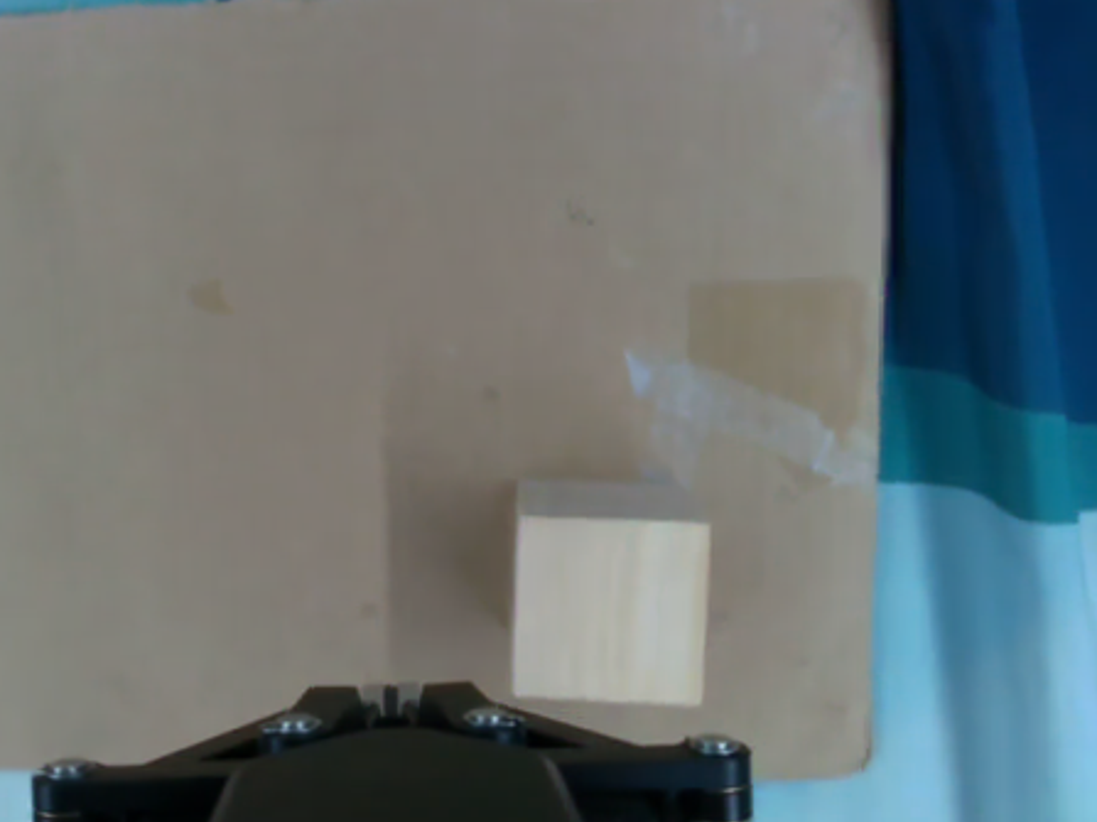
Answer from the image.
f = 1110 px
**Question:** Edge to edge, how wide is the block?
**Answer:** approximately 5.9 cm

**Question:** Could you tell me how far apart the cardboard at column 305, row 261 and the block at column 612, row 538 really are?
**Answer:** approximately 15.1 cm

